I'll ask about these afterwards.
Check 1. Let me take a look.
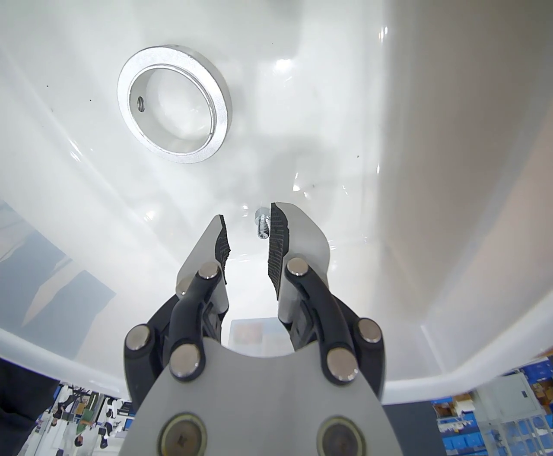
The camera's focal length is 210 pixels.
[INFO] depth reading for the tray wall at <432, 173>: 8.2 cm
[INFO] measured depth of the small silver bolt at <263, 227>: 13.8 cm
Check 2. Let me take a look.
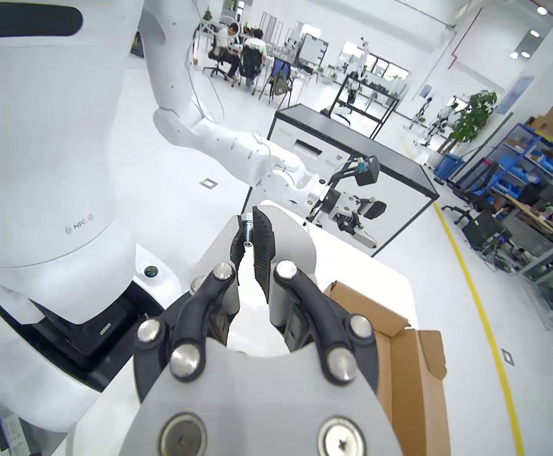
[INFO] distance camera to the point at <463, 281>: 205.5 cm
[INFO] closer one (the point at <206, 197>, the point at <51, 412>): The point at <51, 412>
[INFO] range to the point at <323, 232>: 75.4 cm
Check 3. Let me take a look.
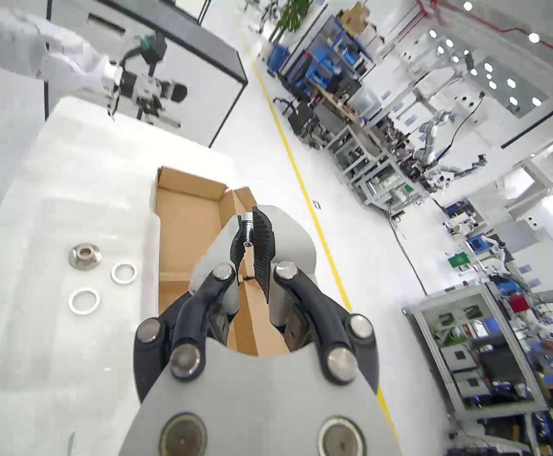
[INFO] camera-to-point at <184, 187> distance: 64.4 cm
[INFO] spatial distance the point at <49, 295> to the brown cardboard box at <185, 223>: 31.5 cm
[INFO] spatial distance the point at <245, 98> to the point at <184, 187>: 326.3 cm
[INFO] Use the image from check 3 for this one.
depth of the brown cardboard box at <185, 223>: 60.3 cm
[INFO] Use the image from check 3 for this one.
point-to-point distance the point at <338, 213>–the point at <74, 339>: 296.5 cm
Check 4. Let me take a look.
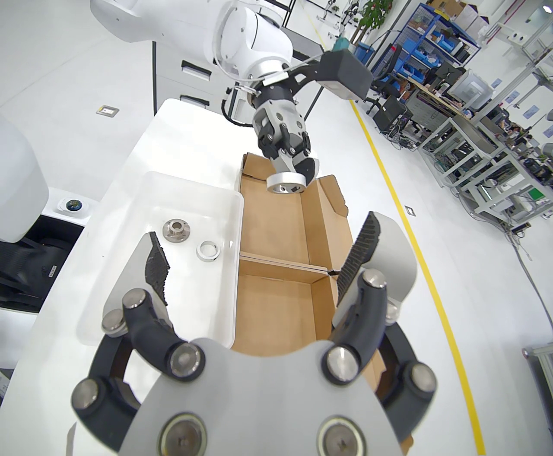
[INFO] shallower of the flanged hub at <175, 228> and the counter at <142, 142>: The flanged hub
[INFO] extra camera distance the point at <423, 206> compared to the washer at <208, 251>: 196.8 cm
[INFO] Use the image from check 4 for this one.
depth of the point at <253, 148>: 72.3 cm
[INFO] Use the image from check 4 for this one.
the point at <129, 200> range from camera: 45.4 cm
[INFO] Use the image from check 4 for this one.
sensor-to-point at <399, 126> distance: 329.4 cm
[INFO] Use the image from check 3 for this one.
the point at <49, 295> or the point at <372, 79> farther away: The point at <372, 79>
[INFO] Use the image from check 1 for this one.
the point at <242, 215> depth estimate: 14.9 cm
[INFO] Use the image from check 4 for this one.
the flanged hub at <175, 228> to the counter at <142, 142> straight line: 29.1 cm
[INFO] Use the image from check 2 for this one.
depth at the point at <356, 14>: 491.9 cm
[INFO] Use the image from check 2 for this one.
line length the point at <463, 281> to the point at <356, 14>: 658.7 cm
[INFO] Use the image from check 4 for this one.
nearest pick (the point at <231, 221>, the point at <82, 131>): The point at <231, 221>
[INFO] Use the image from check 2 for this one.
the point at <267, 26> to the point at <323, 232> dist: 691.7 cm
